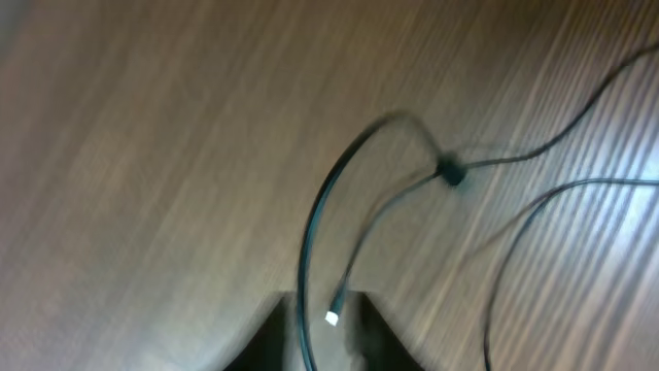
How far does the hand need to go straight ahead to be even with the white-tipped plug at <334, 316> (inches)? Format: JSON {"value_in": 5.9}
